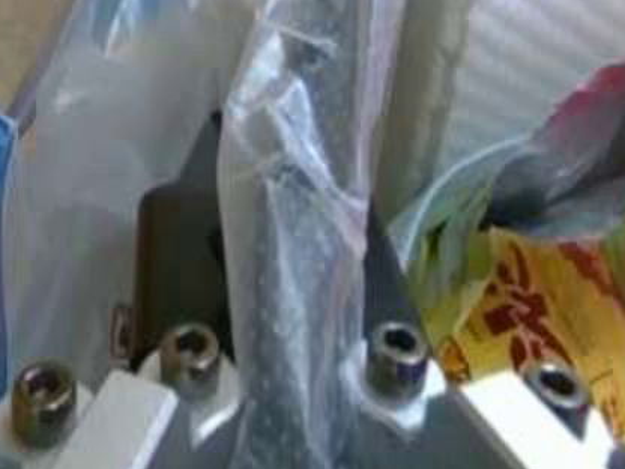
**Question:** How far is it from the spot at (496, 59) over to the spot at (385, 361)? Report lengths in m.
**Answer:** Approx. 0.07 m.

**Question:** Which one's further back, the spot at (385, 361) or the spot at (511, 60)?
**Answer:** The spot at (511, 60).

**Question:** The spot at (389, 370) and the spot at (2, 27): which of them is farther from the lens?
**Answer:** The spot at (2, 27).

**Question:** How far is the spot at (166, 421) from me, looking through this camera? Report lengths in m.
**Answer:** Approx. 0.09 m.

